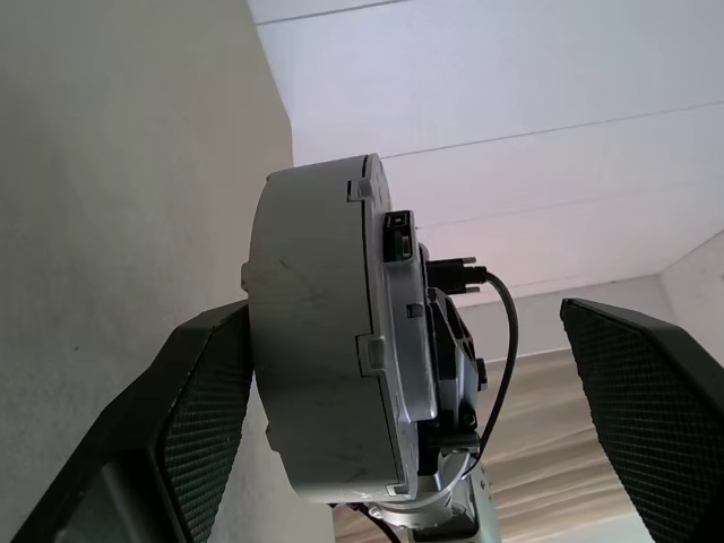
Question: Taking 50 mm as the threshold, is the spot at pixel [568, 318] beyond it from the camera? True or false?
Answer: True.

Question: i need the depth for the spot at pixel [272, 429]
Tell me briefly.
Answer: I'd estimate 91 mm.

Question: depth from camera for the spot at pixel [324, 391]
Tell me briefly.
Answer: About 86 mm from the camera.

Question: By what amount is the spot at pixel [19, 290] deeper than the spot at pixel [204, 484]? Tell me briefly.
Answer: Approximately 55 mm.

